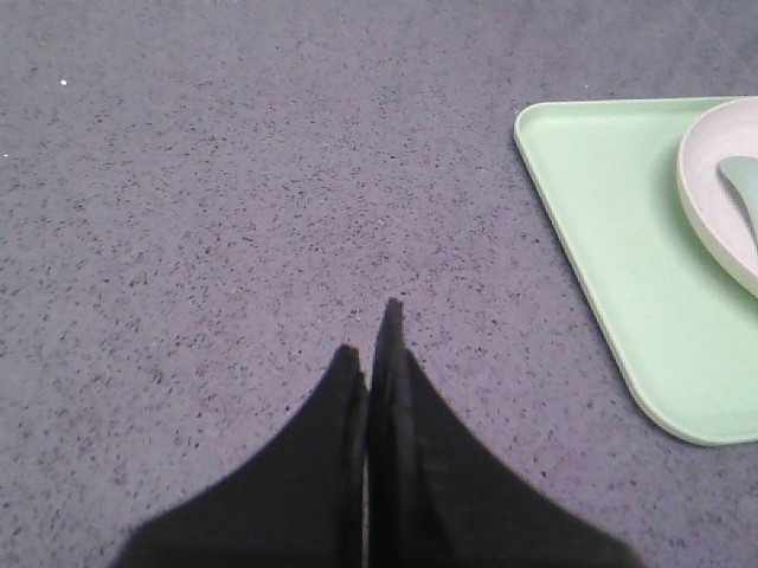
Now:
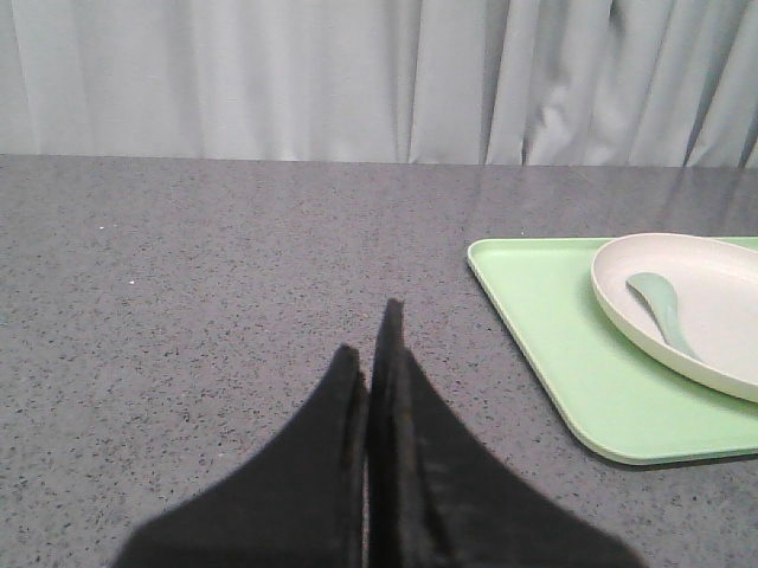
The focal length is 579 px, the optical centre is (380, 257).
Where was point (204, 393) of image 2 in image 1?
[179, 341]
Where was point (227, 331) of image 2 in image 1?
[208, 249]
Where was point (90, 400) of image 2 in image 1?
[39, 353]
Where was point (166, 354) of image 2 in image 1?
[131, 283]
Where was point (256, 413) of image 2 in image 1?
[243, 370]
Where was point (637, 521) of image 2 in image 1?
[706, 519]
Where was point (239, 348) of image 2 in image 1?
[223, 274]
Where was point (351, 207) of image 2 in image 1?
[365, 48]
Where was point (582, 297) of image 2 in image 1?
[658, 190]
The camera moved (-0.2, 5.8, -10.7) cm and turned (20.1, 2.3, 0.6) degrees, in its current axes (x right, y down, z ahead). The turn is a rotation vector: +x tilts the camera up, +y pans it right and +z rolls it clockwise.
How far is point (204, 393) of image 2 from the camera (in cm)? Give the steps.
In image 1: (179, 341)
Lens distortion: small
Corrected for the turn = (179, 341) rotated by (-20.1, -2.3, -0.6) degrees = (127, 576)
Parallax in y = 576 - 393 = 183 px
Pixels from centre = 576 - 257 = 319 px
Depth = (focal length * move down - pixels from centre * move ahead) / parallax = (579 * 5.8 - 319 * (-10.7)) / 183 = (3358.2 - (-3413.3)) / 183 = 6771.5 / 183 = 37.0 cm
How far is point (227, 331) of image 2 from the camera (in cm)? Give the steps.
In image 1: (208, 249)
Lens distortion: small
Corrected for the turn = (208, 249) rotated by (-20.1, -2.3, -0.6) degrees = (172, 463)
Parallax in y = 463 - 331 = 132 px
Pixels from centre = 463 - 257 = 206 px
Depth = (focal length * move down - pixels from centre * move ahead) / parallax = (579 * 5.8 - 206 * (-10.7)) / 132 = (3358.2 - (-2204.2)) / 132 = 5562.4 / 132 = 42.1 cm
